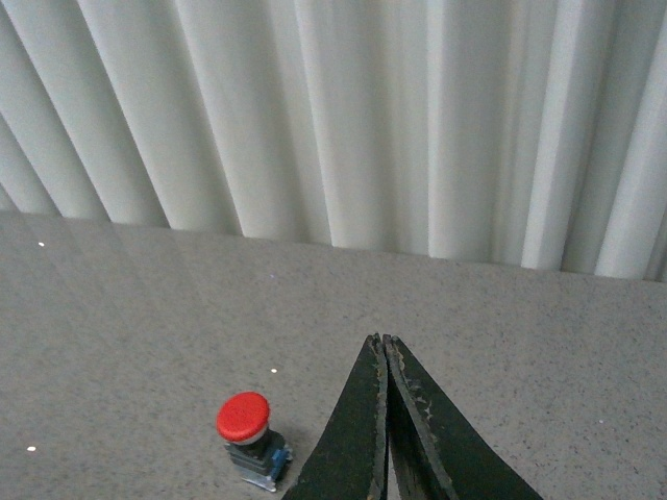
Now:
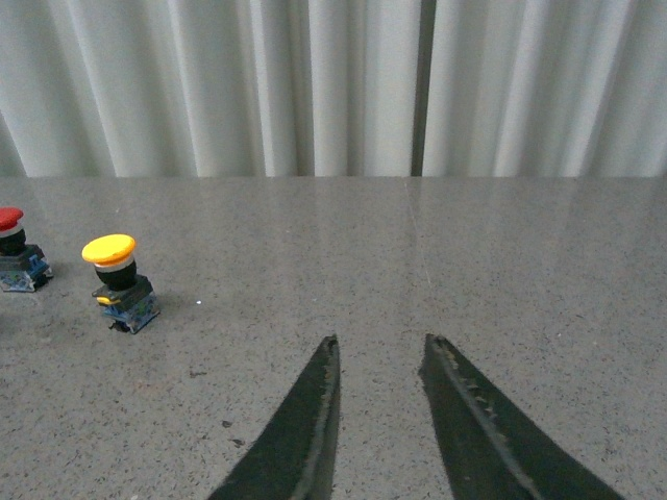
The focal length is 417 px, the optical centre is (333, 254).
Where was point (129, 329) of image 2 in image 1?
out of view
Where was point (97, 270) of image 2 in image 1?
out of view
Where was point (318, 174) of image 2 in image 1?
[604, 269]
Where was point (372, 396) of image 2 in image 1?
out of view
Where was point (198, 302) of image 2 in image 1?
out of view
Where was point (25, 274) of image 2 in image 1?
[267, 477]
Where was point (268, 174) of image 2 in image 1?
[527, 260]
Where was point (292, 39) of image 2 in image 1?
[610, 85]
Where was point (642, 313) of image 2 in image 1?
out of view
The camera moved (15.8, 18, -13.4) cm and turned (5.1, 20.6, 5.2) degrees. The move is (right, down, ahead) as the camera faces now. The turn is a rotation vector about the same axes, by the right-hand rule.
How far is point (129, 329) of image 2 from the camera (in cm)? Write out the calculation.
In image 1: out of view, so can't triangulate
Depth ~ 34.6 cm
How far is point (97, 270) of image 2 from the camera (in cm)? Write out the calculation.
In image 1: out of view, so can't triangulate
Depth ~ 31.6 cm
